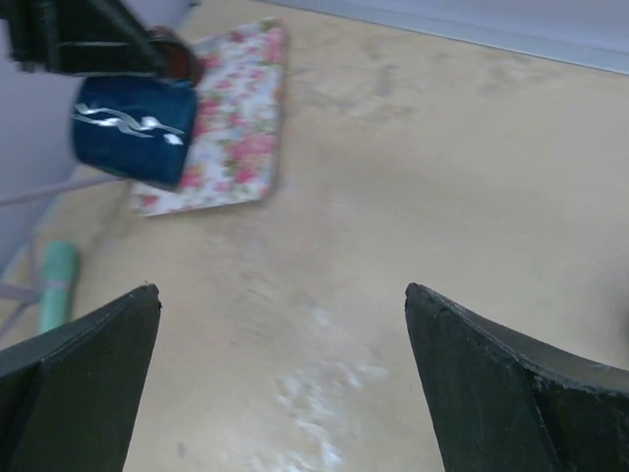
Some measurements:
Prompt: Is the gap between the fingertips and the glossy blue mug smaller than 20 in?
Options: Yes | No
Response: Yes

